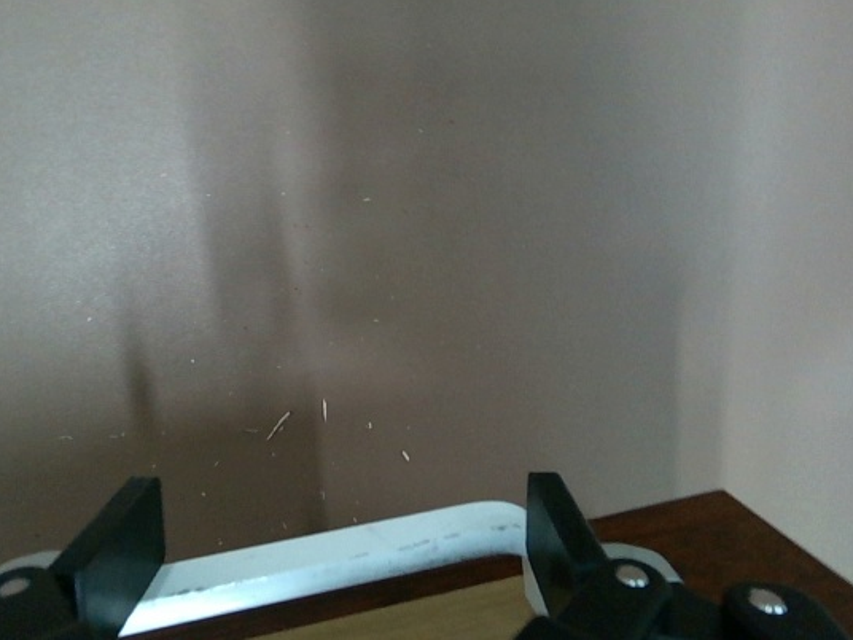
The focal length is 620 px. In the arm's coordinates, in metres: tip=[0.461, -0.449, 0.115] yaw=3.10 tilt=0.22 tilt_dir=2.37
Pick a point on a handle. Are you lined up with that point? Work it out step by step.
Handle: pixel (346, 558)
Spot straight below the gripper: (345, 498)
Gap right in the image ≈ -0.002 m
Gap up in the image ≈ -0.005 m
Image right, in the arm's axes = (cos(yaw), sin(yaw)) = (cos(3.10), sin(3.10)) = (-0.999, 0.042)
Image up, in the arm's axes = (-sin(yaw), cos(yaw)) = (-0.042, -0.999)
Move = gap right * image right + gap up * image up = -0.002 * (-0.999, 0.042) + (-0.005) * (-0.042, -0.999) = (0.002, 0.005) m
New position = tip + move = (0.461, -0.449) + (0.002, 0.005) = (0.463, -0.444) m
Length of the move = sqrt(0.002^2 + 0.005^2) = 0.005 m
Lined up (within 0.02 m)? 0.005 < 0.02, so yes
